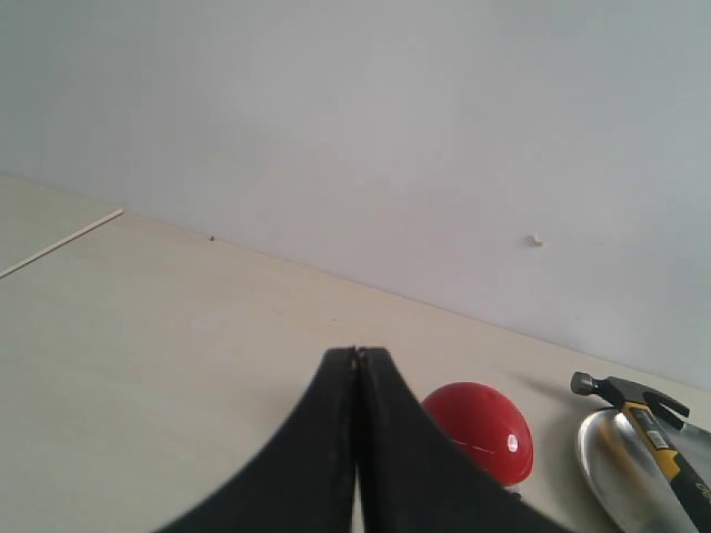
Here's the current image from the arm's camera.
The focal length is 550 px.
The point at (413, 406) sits 9 centimetres from the camera.
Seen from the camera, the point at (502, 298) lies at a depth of 71 centimetres.
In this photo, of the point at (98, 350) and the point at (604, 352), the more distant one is the point at (604, 352).
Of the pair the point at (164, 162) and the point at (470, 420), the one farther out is the point at (164, 162).
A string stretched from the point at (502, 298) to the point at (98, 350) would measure 47 centimetres.
